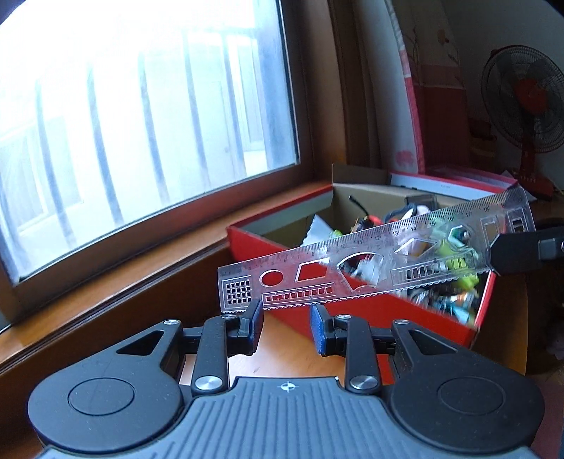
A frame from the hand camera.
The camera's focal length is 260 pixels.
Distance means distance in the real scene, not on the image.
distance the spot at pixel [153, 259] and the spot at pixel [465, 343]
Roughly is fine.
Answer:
38 cm
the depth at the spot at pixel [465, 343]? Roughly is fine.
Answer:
15 cm
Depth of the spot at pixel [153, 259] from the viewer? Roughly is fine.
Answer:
35 cm
